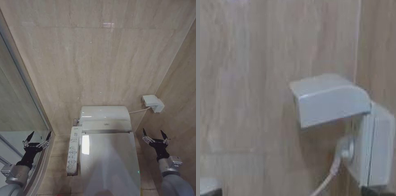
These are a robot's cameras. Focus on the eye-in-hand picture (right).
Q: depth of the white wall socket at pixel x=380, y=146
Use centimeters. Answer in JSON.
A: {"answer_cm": 46}
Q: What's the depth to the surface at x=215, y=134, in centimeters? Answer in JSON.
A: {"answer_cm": 54}
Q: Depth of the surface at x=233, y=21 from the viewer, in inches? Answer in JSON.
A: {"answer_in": 20}
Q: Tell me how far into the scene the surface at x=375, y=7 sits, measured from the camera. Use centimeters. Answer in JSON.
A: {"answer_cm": 52}
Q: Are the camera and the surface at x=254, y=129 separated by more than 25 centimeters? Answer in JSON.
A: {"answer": true}
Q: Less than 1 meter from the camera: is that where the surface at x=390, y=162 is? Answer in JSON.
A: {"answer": true}
